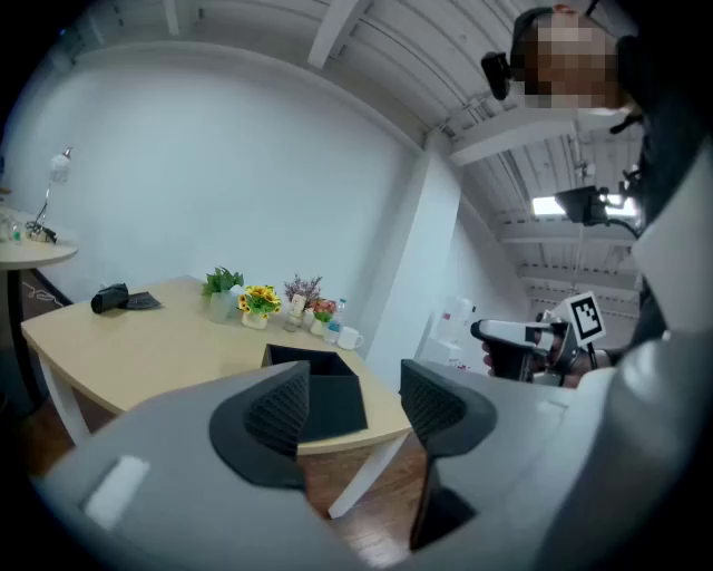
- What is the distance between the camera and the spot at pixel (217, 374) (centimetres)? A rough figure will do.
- 30 cm
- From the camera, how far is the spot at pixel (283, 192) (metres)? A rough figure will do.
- 1.02 m
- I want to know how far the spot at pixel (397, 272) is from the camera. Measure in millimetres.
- 1201 mm
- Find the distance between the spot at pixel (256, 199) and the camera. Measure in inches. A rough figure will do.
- 38 in
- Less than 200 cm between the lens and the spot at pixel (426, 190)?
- yes
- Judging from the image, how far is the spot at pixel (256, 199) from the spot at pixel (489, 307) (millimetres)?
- 3144 mm
